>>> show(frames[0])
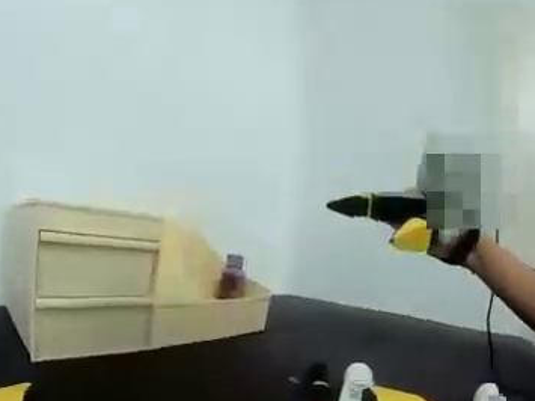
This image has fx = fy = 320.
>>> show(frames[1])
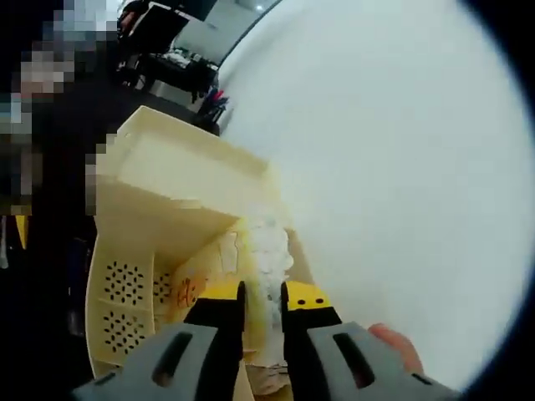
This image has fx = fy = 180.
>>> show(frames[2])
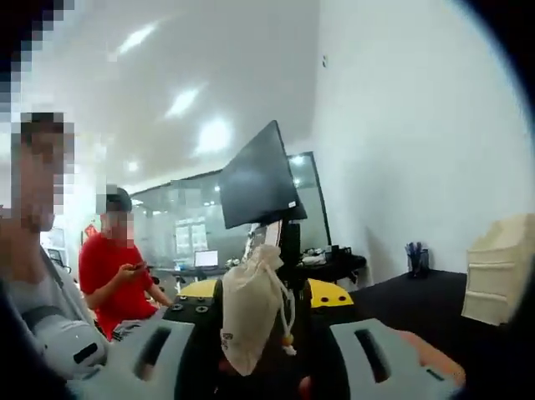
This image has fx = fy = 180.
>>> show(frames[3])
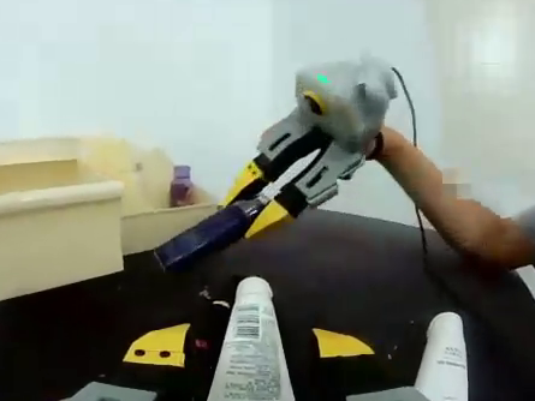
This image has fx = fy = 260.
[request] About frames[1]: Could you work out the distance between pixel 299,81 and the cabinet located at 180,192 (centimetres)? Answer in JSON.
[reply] {"estimate_cm": 31.7}
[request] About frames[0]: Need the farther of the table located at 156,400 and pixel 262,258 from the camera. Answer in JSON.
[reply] {"estimate": "pixel 262,258"}
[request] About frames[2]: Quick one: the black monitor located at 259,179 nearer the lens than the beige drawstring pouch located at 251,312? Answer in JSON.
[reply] {"estimate": false}
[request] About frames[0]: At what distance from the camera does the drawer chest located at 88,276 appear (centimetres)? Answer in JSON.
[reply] {"estimate_cm": 25.2}
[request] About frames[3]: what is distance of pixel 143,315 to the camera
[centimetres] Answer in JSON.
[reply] {"estimate_cm": 16.6}
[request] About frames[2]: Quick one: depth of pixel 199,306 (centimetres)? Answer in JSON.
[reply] {"estimate_cm": 7.2}
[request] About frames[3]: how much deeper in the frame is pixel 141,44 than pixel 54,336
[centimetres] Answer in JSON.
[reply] {"estimate_cm": 31.5}
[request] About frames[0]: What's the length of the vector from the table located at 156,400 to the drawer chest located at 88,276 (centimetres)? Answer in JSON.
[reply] {"estimate_cm": 13.0}
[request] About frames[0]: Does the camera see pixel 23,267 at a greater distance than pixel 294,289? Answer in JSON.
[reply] {"estimate": false}
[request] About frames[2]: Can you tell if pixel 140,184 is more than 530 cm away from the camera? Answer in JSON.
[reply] {"estimate": false}
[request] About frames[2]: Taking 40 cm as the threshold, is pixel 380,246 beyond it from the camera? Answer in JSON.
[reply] {"estimate": true}
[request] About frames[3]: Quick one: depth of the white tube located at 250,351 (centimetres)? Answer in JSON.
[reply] {"estimate_cm": 12.7}
